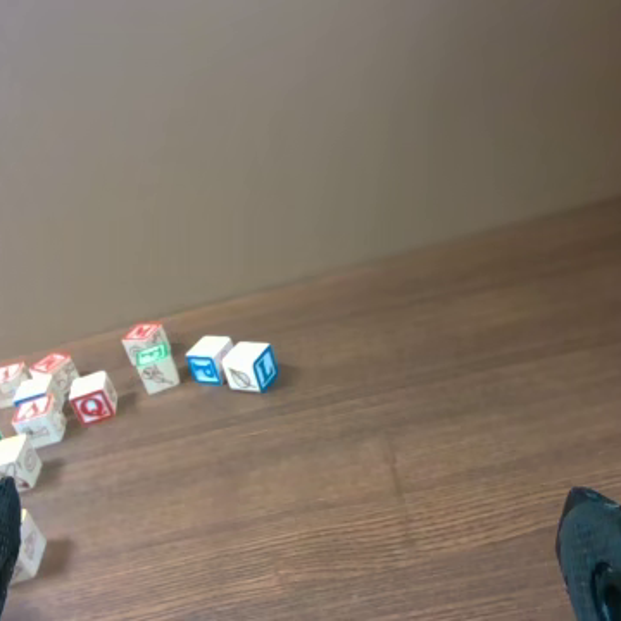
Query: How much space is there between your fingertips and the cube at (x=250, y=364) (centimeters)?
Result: 35.2 cm
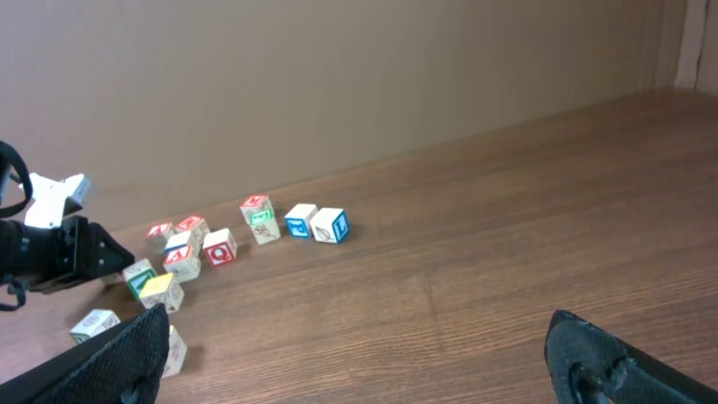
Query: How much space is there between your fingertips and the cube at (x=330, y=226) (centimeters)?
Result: 35.2 cm
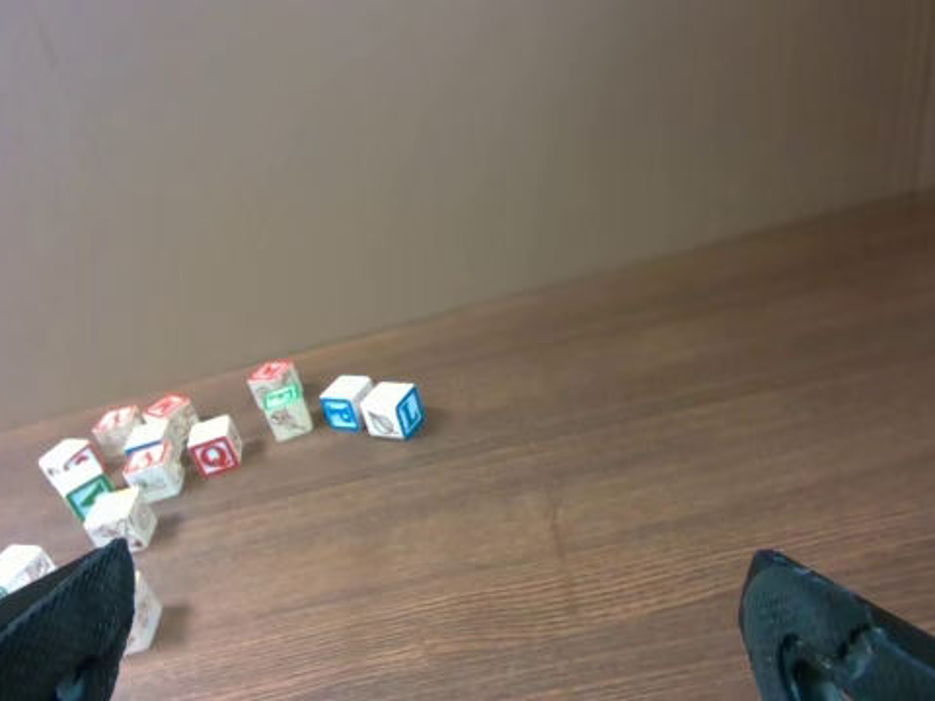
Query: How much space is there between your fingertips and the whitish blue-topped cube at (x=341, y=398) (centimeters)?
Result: 38.5 cm
